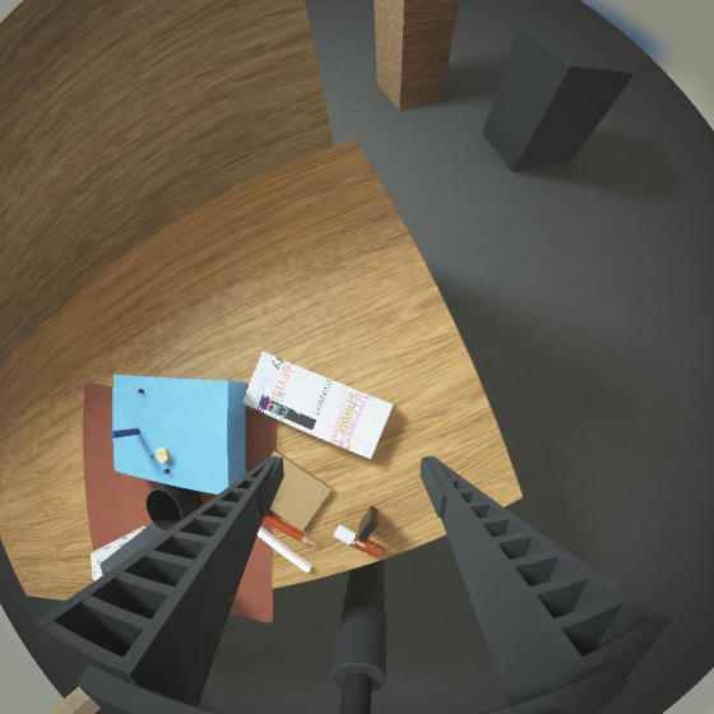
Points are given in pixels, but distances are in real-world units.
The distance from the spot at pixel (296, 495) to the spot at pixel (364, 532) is 4.0 in.
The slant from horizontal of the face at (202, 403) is 0 degrees.
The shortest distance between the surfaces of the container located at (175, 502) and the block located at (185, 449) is 0.3 in.
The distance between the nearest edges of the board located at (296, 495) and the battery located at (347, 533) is 1.3 in.
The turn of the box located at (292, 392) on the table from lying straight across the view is 22 degrees.
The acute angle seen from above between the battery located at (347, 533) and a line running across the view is 30 degrees.
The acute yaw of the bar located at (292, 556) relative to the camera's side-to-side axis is 38 degrees.
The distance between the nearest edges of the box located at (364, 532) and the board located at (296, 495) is 2.1 in.
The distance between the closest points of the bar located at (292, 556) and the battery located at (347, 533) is 2.4 in.
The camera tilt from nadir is 7 degrees.
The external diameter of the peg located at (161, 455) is 0.7 in.
